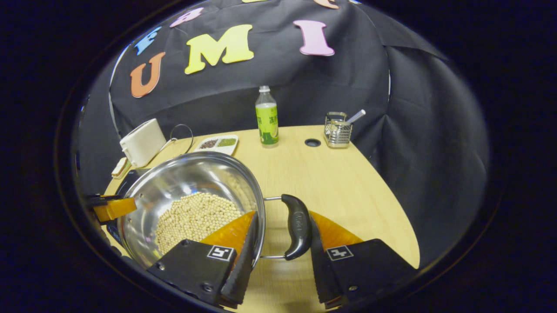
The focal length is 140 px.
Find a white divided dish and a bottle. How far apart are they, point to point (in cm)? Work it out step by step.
White divided dish: at (227, 149), depth ≈ 43.9 cm
Bottle: at (266, 103), depth ≈ 36.4 cm
Difference across the image ≈ 19.4 cm
Depth difference = 43.9 - 36.4 = 7.5 cm
Total distance = √(difference across the image² + depth difference²) = √(19.4² + 7.5²) = 20.8 cm
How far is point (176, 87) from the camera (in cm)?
48.9
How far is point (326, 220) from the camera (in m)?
0.117
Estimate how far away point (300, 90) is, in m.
0.594
